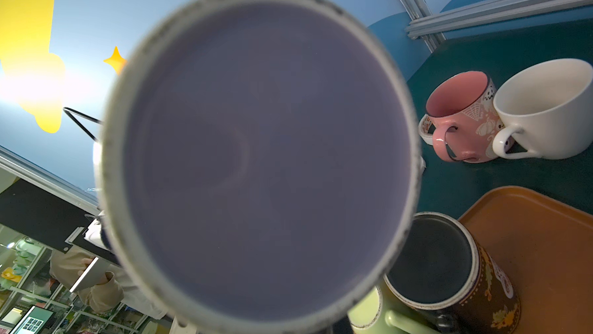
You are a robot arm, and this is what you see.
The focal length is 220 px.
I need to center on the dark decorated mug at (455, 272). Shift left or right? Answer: Right
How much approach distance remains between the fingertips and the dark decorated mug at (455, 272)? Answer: ~9.3 centimetres
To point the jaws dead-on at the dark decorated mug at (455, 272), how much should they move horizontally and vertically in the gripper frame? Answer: Right 15.9 centimetres, then down 9.1 centimetres
